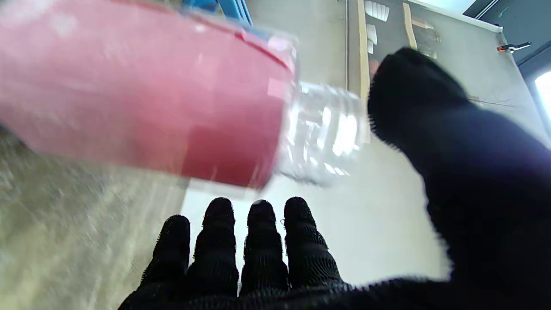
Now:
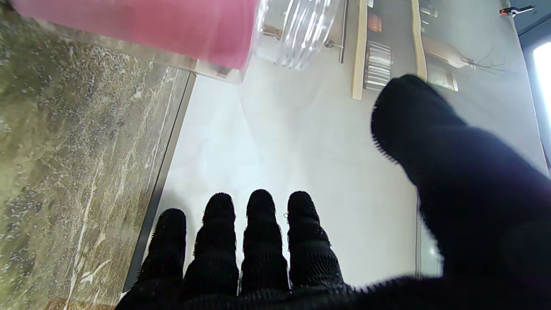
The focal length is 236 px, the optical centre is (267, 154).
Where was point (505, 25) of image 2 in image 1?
[505, 61]
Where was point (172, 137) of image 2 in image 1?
[181, 192]
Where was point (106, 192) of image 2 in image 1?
[113, 275]
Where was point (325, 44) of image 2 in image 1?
hidden
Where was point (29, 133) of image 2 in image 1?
[35, 254]
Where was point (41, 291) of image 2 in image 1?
out of view
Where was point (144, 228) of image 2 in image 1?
hidden
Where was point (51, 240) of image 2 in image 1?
out of view
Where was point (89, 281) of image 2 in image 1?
out of view
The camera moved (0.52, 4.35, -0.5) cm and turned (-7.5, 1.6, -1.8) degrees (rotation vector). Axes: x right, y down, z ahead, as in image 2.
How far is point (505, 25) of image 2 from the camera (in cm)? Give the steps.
In image 1: (505, 61)
Lens distortion: too large to triangulate
Estimated depth ≈ 85.2 cm
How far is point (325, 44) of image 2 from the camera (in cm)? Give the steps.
In image 1: hidden, so can't triangulate
Estimated depth ≈ 66.4 cm
